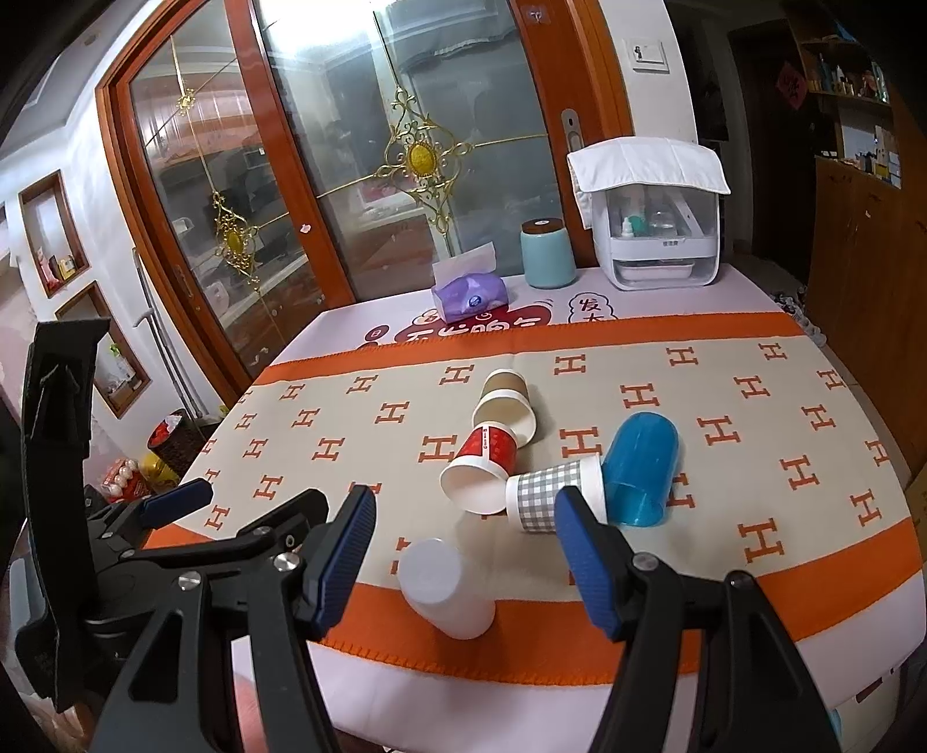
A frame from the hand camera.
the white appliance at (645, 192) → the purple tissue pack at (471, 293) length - 0.40 meters
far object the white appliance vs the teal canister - the teal canister
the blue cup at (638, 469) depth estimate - 0.27 meters
